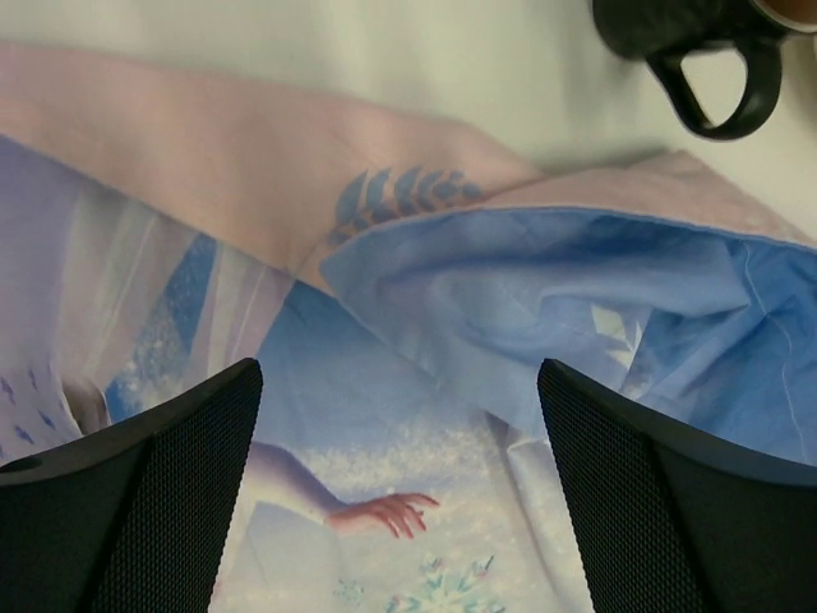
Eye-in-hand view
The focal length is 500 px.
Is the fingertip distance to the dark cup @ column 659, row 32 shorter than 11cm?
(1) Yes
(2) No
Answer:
2
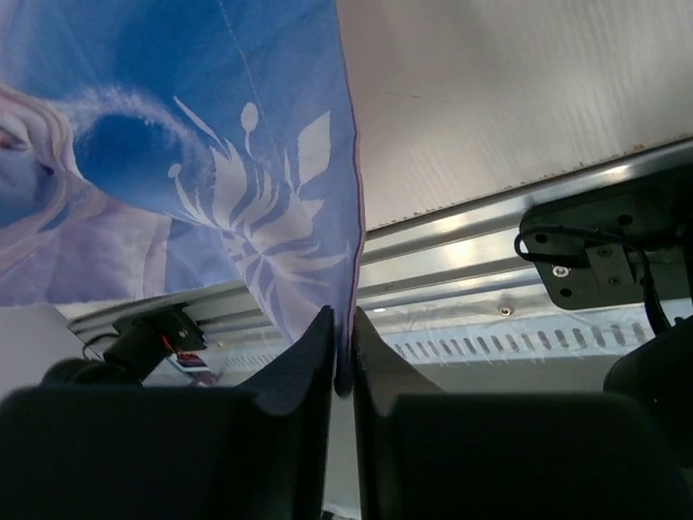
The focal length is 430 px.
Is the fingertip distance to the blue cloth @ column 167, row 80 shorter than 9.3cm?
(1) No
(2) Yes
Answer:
1
